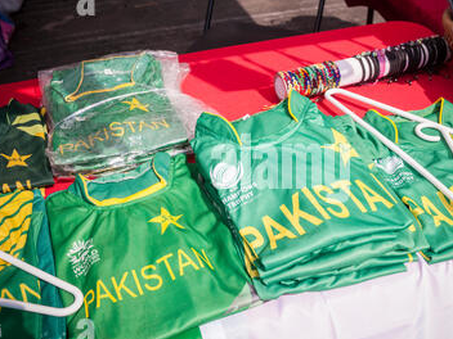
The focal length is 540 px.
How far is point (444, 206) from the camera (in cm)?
95.6
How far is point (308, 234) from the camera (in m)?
0.839
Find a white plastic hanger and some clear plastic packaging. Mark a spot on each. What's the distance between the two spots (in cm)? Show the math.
White plastic hanger: at (426, 138), depth ≈ 106.2 cm
Clear plastic packaging: at (116, 111), depth ≈ 112.7 cm
Difference across the image ≈ 63.0 cm
Depth difference = 112.7 - 106.2 = 6.5 cm
Distance = √(difference across the image² + depth difference²) = √(63.0² + 6.5²) = 63.3 cm
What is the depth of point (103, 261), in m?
0.875
